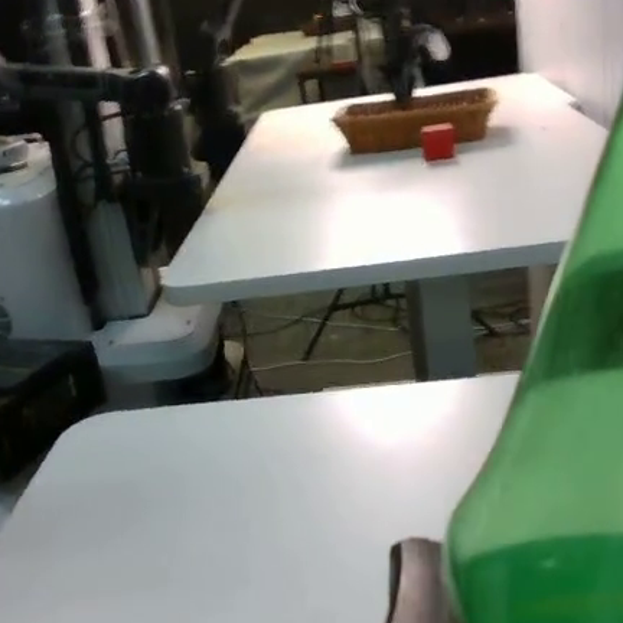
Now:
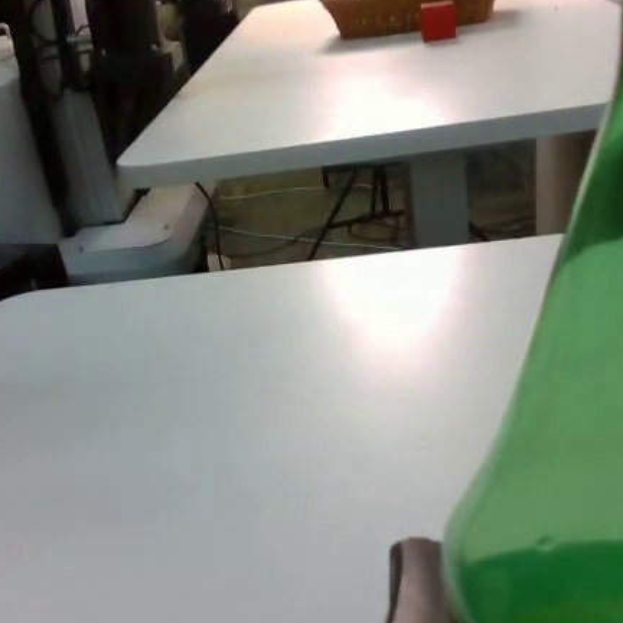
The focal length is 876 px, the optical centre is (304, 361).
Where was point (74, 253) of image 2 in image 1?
[105, 346]
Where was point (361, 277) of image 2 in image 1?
[387, 402]
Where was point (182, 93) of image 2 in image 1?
[207, 208]
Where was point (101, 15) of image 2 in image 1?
[138, 142]
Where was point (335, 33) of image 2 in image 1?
[344, 148]
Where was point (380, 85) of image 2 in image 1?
[388, 206]
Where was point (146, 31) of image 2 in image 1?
[178, 155]
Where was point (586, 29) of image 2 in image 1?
[571, 152]
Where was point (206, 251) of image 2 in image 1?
[223, 339]
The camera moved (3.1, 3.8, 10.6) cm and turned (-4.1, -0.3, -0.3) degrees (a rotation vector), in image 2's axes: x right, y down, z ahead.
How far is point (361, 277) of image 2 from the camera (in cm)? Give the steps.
In image 1: (387, 402)
Lens distortion: small
With the camera's turn undone = (387, 402) rotated by (4.1, 0.3, 0.3) degrees = (392, 340)
Parallax in y = 340 - 277 = 63 px
Pixels from centre = 340 - 361 = -21 px
Depth = (focal length · move down - pixels from centre · move ahead) / parallax = (876 · 3.8 - (-21) · 10.6) / 63 = (3328.8 - (-222.6)) / 63 = 3551.4 / 63 = 56.4 cm
